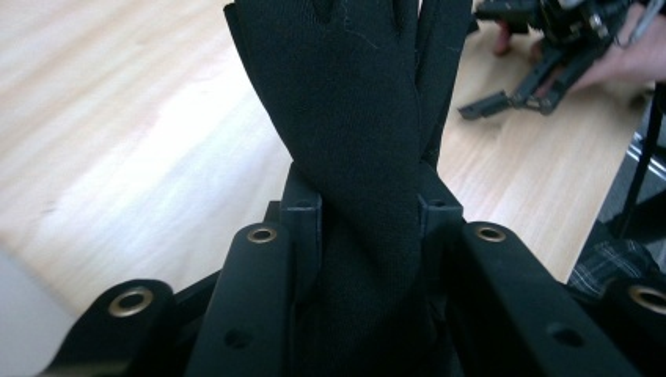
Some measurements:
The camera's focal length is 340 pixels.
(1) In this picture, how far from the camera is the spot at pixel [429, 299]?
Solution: 3.7 inches
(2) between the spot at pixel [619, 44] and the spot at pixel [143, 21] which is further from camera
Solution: The spot at pixel [143, 21]
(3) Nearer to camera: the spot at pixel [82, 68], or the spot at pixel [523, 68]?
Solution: The spot at pixel [82, 68]
